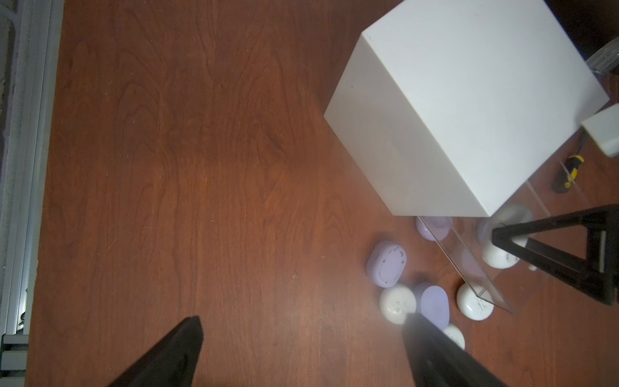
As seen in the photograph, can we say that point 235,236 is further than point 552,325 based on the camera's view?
No

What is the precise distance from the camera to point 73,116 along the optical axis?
269mm

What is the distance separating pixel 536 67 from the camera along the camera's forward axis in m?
0.184

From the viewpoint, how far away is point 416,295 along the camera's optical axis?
0.298 metres

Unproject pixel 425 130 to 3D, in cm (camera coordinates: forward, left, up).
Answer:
(16.9, -9.4, 4.8)

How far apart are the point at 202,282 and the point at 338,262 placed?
0.592 feet

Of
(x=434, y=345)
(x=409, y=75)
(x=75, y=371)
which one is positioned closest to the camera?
(x=434, y=345)

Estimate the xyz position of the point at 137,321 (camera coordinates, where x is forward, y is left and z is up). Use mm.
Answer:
(267, 208, -145)

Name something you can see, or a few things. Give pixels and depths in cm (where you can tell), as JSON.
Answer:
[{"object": "drawer cabinet", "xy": [468, 100], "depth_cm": 17.1}, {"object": "yellow-handled screwdriver", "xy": [567, 173]}]

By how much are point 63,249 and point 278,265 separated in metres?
0.261

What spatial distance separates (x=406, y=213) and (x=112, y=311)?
380 mm

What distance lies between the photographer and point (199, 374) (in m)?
0.273

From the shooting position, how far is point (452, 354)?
68mm

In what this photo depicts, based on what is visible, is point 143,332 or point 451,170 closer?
point 451,170

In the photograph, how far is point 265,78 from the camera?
0.299 meters

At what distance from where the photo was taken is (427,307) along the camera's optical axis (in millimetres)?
288

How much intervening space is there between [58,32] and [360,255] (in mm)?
475

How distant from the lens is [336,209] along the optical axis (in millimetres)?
302
